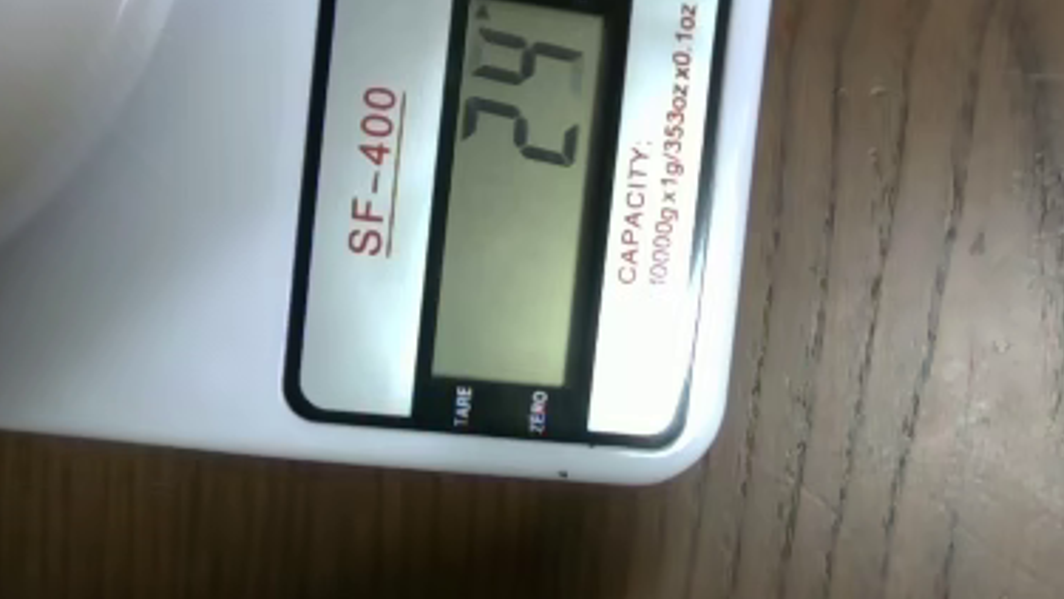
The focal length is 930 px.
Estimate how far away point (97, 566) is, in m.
0.146
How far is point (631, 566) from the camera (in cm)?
15.0
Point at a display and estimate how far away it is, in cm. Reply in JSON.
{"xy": [532, 46], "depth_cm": 12.7}
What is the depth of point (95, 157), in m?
0.118
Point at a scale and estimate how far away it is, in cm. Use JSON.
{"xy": [375, 256], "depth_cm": 12.5}
